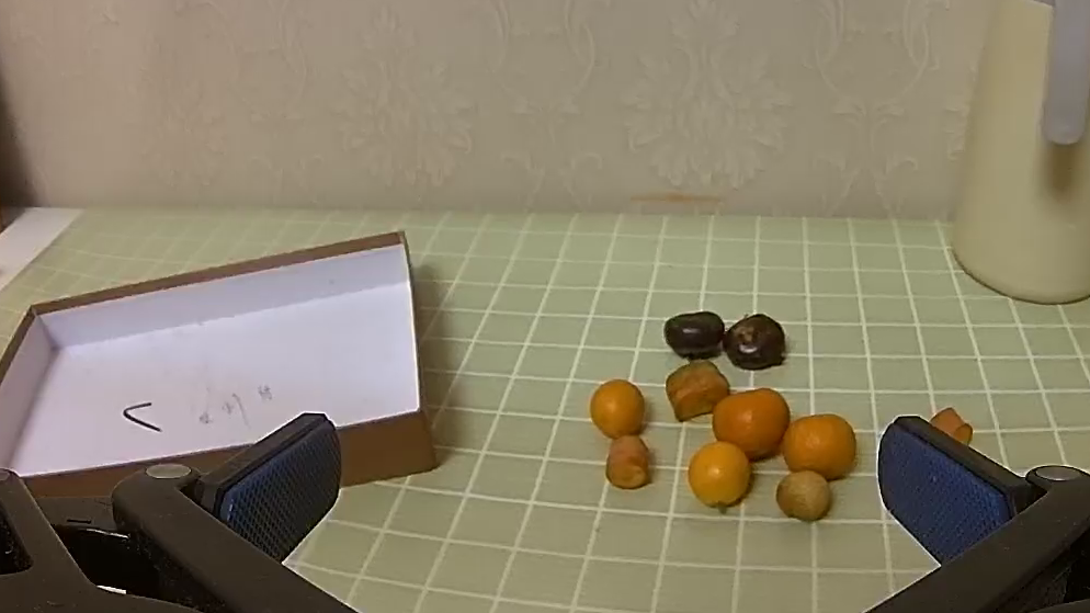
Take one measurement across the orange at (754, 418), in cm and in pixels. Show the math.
Actual size ≈ 4.0 cm
Edges: (721, 399), (784, 437)
Size in pixels = sqrt((784 - 721)^2 + (437 - 399)^2) = 74 px
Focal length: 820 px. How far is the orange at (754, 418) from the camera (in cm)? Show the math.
Distance from the camera = focal length * actual size / size in pixels = 820 * 4.0 / 74 = 44.3 cm
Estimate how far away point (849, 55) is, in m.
0.619
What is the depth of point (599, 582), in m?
0.377
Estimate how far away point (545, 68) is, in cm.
66.4
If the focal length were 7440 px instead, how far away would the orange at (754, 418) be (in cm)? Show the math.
Distance from the camera = focal length * actual size / size in pixels = 7440 * 4.0 / 74 = 402.2 cm
